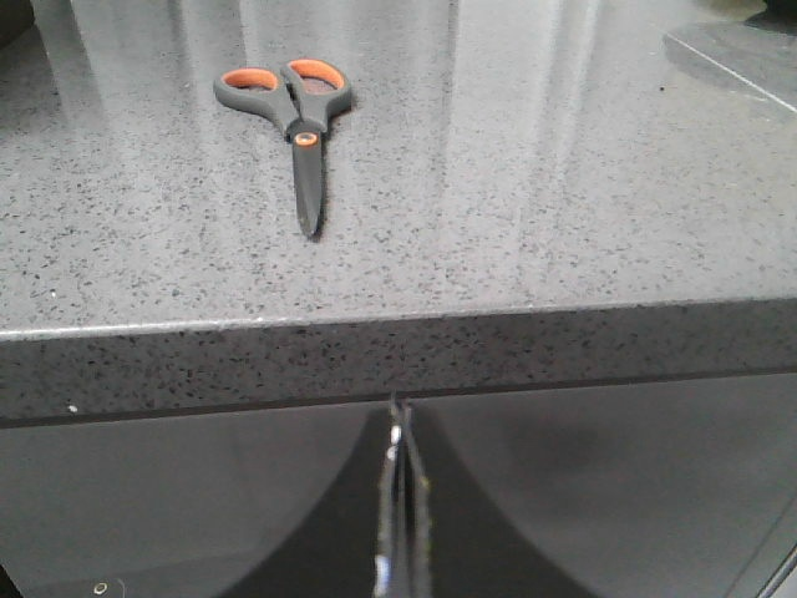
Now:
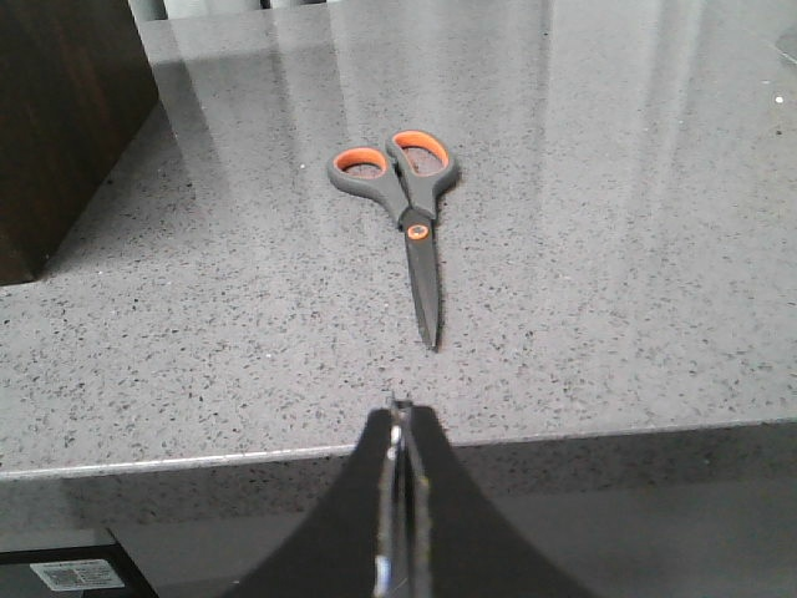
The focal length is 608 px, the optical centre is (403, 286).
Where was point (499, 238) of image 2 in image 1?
[392, 154]
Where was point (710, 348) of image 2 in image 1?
[591, 245]
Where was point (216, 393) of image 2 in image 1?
[55, 271]
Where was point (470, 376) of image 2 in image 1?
[350, 263]
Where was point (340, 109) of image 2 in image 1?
[235, 43]
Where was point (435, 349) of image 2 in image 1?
[314, 239]
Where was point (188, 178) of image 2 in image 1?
[55, 88]
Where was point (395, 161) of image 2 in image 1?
[288, 81]
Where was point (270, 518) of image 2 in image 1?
[115, 416]
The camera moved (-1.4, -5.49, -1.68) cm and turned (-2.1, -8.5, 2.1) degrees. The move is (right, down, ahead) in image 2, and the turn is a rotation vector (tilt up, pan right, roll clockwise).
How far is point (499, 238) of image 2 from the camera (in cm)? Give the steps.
In image 1: (392, 154)
Lens distortion: small
Without the rotation = (392, 154) rotated by (2.1, 8.5, -2.1) degrees = (478, 128)
Disparity in y = 128 - 238 = -110 px
Pixels from centre = 128 - 286 = -158 px
Depth = (focal length * move down - pixels from centre * move ahead) / disparity = (608 * (-5.49) - (-158) * (-1.68)) / (-110) = (-3337.92 - 265.44) / (-110) = -3603.36 / (-110) = 32.8 cm
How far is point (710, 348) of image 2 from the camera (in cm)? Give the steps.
In image 1: (591, 245)
Lens distortion: small
Without the rotation = (591, 245) rotated by (2.1, 8.5, -2.1) degrees = (694, 210)
Disparity in y = 210 - 348 = -138 px
Pixels from centre = 210 - 286 = -76 px
Depth = (focal length * move down - pixels from centre * move ahead) / disparity = (608 * (-5.49) - (-76) * (-1.68)) / (-138) = (-3337.92 - 127.68) / (-138) = -3465.6 / (-138) = 25.1 cm
